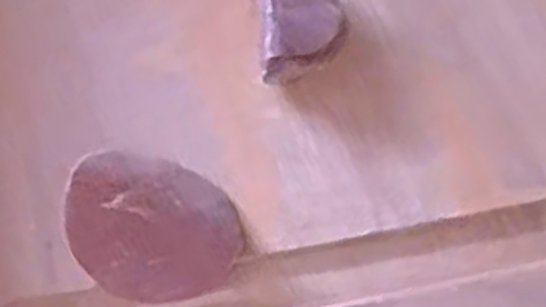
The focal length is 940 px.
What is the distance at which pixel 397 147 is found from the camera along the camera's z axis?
508 millimetres

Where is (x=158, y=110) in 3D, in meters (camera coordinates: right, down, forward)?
(-0.063, -0.023, 0.509)

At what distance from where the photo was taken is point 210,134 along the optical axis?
0.502 metres

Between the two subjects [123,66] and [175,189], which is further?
[123,66]

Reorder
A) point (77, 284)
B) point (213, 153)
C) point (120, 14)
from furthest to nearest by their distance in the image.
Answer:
point (120, 14) → point (213, 153) → point (77, 284)

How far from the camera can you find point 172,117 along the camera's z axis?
1.664 feet

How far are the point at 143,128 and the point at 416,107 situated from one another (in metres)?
0.152

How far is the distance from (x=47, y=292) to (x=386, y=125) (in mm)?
204

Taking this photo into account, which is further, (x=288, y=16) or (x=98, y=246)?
(x=288, y=16)

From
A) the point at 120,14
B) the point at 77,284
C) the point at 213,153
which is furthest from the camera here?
the point at 120,14

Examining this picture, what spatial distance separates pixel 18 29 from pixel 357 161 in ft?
0.701

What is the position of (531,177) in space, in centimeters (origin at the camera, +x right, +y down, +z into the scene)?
(13.9, 1.3, 51.6)

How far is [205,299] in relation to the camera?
0.441 meters

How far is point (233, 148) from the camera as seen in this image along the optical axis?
0.497m

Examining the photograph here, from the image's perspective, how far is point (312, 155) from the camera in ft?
1.625

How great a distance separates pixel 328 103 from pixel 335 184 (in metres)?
0.054

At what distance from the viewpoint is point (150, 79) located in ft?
1.717

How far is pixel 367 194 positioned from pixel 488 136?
0.091m

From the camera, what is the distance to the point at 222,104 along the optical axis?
0.513 metres

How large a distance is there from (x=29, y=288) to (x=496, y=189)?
248mm

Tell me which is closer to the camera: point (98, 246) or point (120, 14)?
point (98, 246)

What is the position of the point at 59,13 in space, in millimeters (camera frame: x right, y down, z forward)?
(-127, -83, 549)

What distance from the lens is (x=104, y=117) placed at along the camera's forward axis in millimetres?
503
